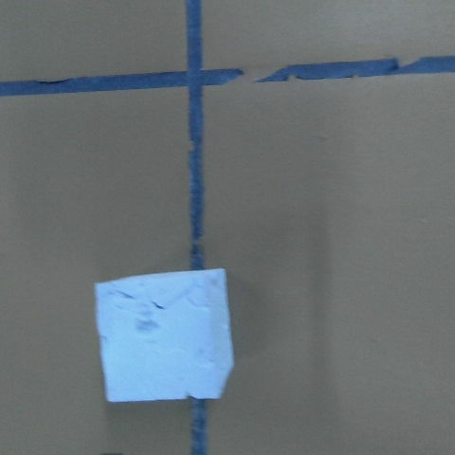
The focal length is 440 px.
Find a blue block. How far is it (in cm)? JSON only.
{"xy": [165, 329], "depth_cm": 22.3}
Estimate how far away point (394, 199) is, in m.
0.268
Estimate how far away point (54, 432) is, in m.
0.294
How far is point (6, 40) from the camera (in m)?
0.307
